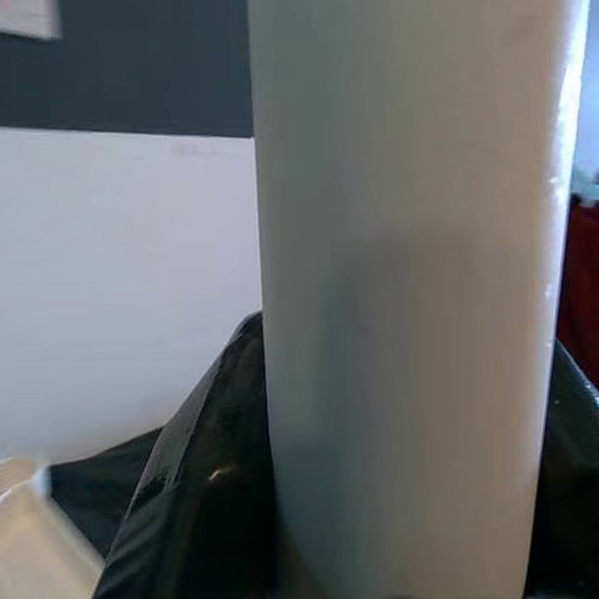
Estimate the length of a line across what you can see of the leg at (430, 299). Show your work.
Real size ≈ 3.5 cm
Endpoints: (263, 299), (557, 299)
Size in pixels = 557 − 263 = 294 px
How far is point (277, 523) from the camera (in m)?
0.06
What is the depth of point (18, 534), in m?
0.46
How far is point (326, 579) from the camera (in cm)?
6.0
